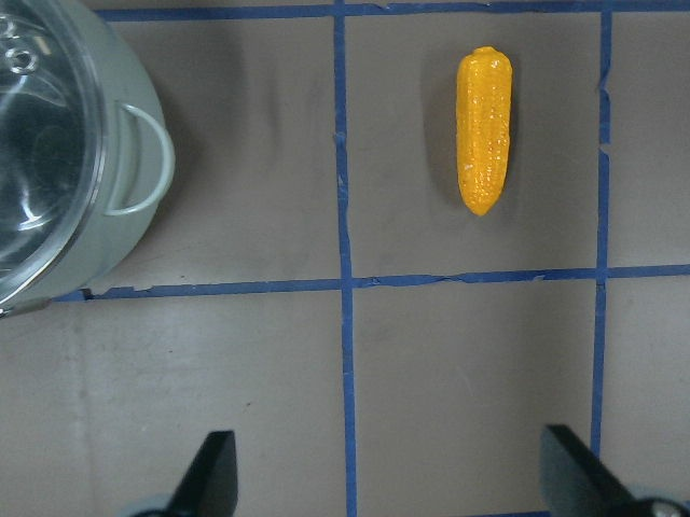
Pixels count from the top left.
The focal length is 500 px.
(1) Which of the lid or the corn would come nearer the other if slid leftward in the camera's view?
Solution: the corn
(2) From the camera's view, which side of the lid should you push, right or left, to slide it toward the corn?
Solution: left
